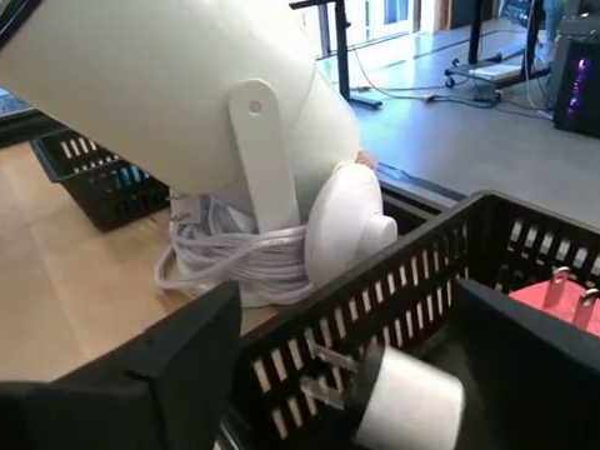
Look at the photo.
How far off is the point at [559, 140] from whoever took this picture? In cm, please. Answer: 209.1 cm
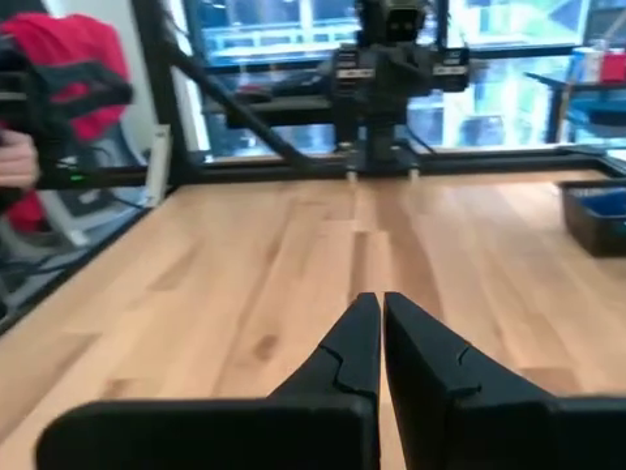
How far off is the point at [367, 345] from whoever took this picture? In cm, please. Answer: 7.4 cm
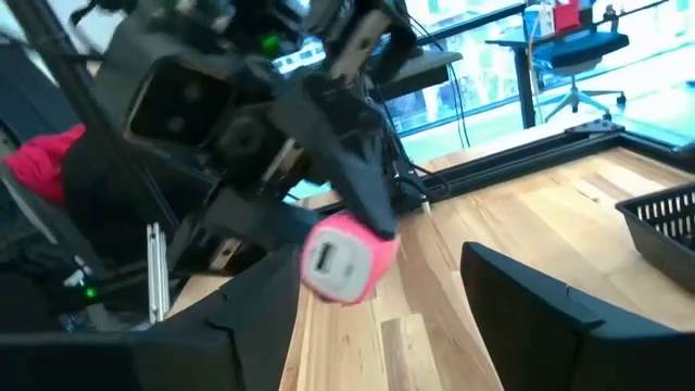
How far off is the point at [353, 286] from whoever took this picture? In cm, please. Answer: 13.0 cm
